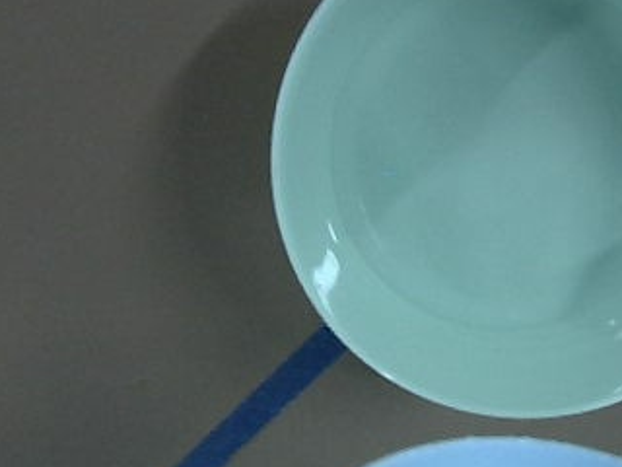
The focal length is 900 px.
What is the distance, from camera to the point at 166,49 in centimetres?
24.7

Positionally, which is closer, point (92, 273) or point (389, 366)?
point (389, 366)

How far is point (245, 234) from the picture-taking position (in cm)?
25.3

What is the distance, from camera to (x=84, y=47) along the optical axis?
0.816ft

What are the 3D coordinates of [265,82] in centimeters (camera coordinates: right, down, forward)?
(-1.2, -4.1, 24.7)

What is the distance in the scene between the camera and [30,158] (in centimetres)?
25.4

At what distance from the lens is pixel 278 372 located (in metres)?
0.257

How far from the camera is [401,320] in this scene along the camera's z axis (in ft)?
0.772

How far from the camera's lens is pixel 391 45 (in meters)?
0.235

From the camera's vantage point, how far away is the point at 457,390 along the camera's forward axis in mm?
215

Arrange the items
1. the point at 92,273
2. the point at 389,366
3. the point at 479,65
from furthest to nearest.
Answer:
the point at 92,273 > the point at 479,65 > the point at 389,366

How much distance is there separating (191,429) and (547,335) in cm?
10.4

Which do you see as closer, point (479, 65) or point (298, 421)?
point (479, 65)

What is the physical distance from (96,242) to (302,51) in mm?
90

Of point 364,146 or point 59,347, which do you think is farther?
point 59,347

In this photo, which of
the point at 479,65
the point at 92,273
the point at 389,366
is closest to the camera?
the point at 389,366

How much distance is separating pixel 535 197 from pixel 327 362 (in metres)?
0.075

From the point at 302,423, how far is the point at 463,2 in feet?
0.409

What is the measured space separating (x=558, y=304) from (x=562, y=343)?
0.013 meters

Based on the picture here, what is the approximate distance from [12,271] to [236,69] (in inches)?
3.27

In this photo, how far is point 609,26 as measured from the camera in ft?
0.748

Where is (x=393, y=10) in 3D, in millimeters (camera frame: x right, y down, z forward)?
(21, -56, 227)

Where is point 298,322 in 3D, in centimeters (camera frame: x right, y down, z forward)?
(-0.3, 2.5, 25.5)
